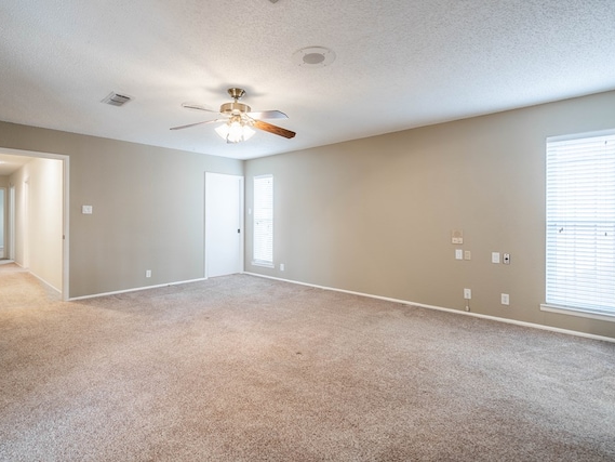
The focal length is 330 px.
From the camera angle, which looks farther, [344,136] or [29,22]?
[344,136]

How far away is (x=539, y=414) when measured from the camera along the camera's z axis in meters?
2.17

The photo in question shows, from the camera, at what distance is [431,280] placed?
4603mm

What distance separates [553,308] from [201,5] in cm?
442

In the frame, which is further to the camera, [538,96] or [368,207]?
[368,207]

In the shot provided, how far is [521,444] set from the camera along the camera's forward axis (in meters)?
1.88

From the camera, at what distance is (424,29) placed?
7.47 ft

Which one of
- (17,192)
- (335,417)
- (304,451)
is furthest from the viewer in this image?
(17,192)

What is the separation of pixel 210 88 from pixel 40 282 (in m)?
5.62

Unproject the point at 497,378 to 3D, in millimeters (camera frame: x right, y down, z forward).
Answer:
(1509, 1169, 2652)

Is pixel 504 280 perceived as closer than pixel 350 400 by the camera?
No

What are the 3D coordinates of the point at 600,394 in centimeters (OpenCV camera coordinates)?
(211, 118, 243)

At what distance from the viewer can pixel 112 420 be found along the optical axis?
202 centimetres

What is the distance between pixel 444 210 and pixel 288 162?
3.13 metres

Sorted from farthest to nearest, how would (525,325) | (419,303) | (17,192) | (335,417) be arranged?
(17,192)
(419,303)
(525,325)
(335,417)

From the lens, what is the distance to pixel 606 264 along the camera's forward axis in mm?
3464

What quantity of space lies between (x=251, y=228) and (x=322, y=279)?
2.16 meters

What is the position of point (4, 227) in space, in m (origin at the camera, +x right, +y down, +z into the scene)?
(-8.94, -0.10, 9.42)

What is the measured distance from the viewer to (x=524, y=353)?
3.13 m

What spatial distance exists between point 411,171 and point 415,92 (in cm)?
153

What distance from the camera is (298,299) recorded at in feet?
16.7

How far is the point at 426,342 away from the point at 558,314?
161cm

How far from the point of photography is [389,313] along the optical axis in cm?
438
